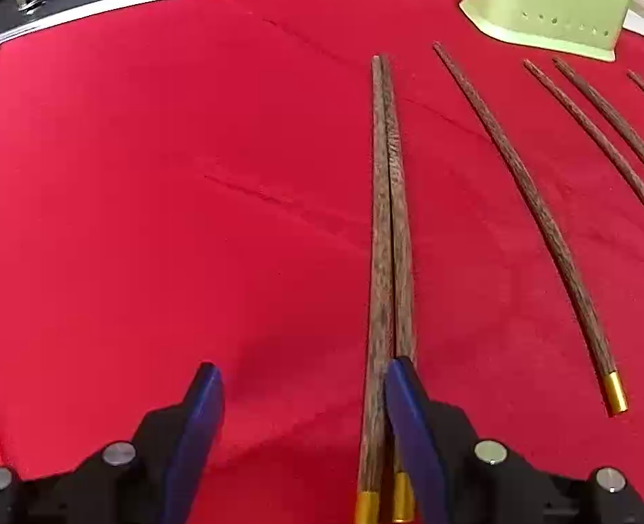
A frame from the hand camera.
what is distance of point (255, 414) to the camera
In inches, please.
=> 5.1 inches
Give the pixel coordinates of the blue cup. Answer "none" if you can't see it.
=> none
